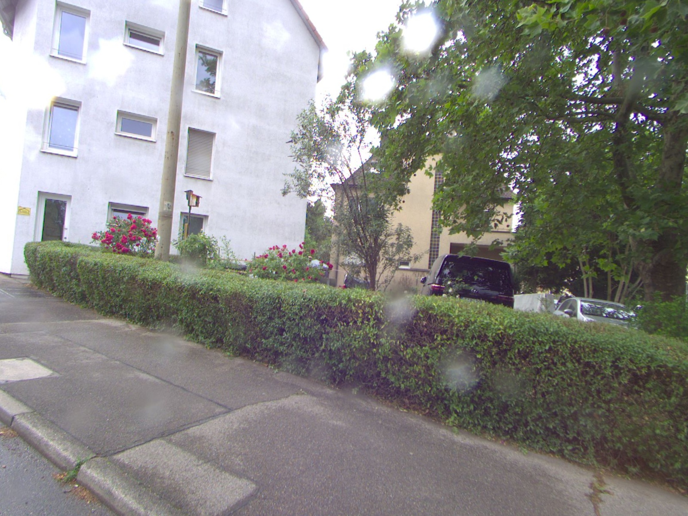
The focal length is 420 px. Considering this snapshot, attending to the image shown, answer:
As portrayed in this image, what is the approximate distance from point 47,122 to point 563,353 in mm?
14407

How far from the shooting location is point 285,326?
16.7 ft

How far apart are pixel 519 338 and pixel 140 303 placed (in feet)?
18.6

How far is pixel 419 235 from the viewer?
26.8 metres

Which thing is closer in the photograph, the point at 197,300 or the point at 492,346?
the point at 492,346

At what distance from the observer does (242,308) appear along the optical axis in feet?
17.6

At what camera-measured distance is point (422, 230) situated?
87.8ft

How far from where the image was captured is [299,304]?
4.88 metres

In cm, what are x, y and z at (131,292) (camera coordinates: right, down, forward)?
(-357, 55, 690)

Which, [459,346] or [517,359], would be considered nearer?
[517,359]

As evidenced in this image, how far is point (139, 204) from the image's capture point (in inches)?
513

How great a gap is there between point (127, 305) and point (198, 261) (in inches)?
67.4

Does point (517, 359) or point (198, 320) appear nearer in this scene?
point (517, 359)

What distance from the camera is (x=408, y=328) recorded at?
429cm

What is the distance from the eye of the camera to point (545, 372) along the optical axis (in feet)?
12.0

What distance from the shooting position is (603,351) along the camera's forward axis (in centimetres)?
333

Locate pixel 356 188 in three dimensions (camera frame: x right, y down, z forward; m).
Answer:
(0.19, -1.05, 6.72)

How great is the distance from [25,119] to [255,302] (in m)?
11.3

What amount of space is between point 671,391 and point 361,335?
8.31ft

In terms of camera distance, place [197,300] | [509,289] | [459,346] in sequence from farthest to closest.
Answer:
1. [509,289]
2. [197,300]
3. [459,346]

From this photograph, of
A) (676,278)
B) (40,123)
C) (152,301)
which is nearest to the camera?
(152,301)

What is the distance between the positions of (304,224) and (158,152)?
17.8 feet

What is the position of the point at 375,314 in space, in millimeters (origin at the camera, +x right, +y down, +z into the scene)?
(319, 573, 4427)
